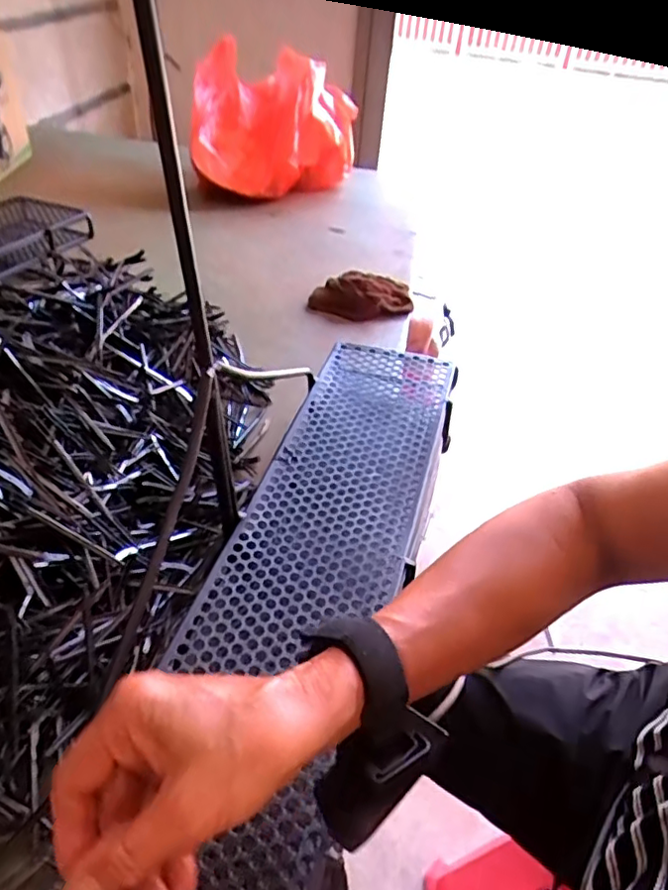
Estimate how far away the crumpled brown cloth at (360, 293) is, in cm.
91.4
